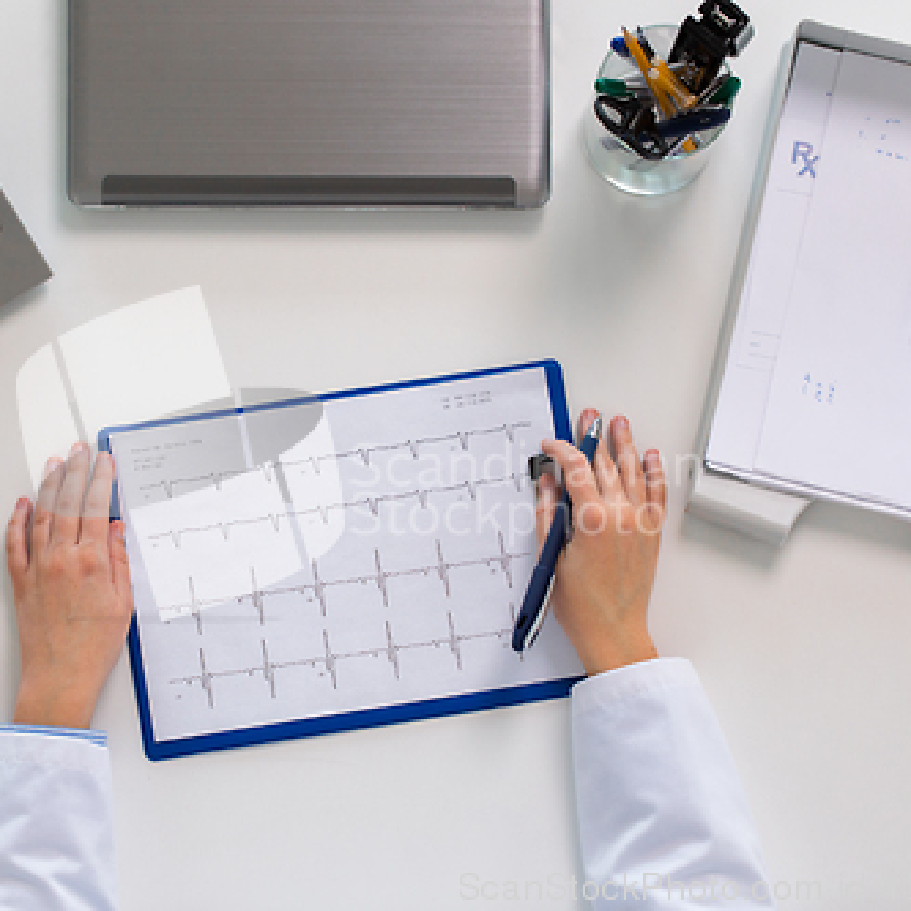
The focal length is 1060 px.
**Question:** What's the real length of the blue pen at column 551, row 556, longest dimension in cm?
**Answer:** approximately 16.0 centimeters

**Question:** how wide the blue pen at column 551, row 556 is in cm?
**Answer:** approximately 1.1 centimeters

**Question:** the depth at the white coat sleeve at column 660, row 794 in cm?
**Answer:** approximately 67.5 centimeters

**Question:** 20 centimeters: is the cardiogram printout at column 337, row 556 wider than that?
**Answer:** yep

